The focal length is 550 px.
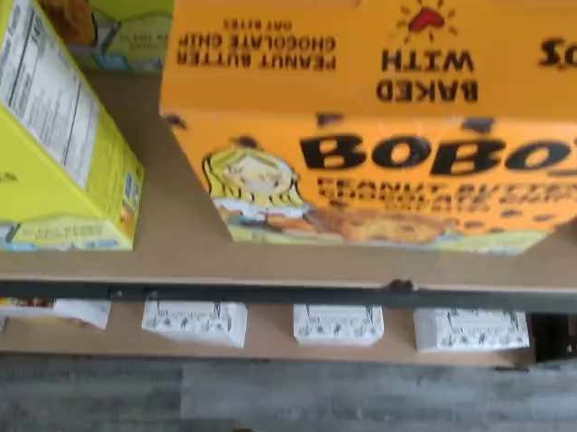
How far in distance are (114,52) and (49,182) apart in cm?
12.4

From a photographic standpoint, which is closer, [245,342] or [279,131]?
[279,131]

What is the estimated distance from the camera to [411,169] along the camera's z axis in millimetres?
195

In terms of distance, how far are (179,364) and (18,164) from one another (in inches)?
32.62

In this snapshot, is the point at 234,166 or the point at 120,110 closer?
the point at 234,166

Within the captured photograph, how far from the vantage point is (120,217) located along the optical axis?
0.932ft

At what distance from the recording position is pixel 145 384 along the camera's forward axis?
0.977m

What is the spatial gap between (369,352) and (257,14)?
791mm

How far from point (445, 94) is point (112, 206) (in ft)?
0.575

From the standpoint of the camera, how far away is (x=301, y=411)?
947mm

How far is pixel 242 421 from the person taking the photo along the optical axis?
949 millimetres

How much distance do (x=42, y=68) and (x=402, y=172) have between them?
13.6cm

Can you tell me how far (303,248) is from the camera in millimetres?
300

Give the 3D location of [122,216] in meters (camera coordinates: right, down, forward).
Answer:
(-0.086, 0.000, 0.289)

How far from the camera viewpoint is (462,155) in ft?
0.603

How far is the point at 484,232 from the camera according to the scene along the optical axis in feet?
0.860

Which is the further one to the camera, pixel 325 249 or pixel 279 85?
pixel 325 249

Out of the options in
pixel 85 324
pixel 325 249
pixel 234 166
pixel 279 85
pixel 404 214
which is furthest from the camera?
pixel 85 324

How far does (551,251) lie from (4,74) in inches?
10.49

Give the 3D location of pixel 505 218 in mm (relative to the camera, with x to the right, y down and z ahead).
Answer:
(95, 1, 241)

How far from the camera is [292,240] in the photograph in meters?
0.293

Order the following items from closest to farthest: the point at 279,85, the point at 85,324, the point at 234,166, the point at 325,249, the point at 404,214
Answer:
the point at 279,85, the point at 234,166, the point at 404,214, the point at 325,249, the point at 85,324

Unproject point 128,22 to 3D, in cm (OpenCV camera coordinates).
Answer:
(-8.4, -10.2, 29.5)
